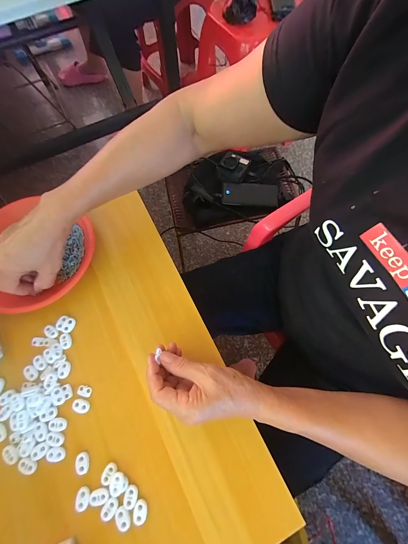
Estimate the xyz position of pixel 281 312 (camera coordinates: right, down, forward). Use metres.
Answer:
(0.151, 0.078, 0.450)

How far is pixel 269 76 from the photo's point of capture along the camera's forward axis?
214 mm

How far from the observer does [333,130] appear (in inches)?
7.64

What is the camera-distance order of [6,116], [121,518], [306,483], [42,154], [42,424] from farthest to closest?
[6,116] → [42,154] → [306,483] → [42,424] → [121,518]

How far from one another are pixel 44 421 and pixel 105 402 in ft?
0.249

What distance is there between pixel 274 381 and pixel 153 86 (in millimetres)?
1496

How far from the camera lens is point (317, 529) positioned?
65.3cm

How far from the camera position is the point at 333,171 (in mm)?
206

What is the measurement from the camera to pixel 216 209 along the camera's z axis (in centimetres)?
62.8

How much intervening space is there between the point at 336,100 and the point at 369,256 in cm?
13.2

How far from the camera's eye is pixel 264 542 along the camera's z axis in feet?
0.851

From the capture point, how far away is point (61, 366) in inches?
12.77

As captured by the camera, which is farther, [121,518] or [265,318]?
[265,318]

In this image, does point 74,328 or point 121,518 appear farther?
point 74,328

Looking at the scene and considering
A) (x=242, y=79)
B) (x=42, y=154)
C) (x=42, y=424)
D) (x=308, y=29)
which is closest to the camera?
(x=308, y=29)

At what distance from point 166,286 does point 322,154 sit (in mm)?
269

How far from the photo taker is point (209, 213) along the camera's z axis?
626 mm

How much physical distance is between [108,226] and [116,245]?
0.038 meters

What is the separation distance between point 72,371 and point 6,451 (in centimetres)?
11.1

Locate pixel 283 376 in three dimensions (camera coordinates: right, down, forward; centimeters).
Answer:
(16.6, 21.7, 48.3)

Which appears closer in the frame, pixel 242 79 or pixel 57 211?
pixel 242 79

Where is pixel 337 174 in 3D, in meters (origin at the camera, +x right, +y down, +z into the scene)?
(0.117, -0.086, 0.205)

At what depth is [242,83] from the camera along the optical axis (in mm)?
230
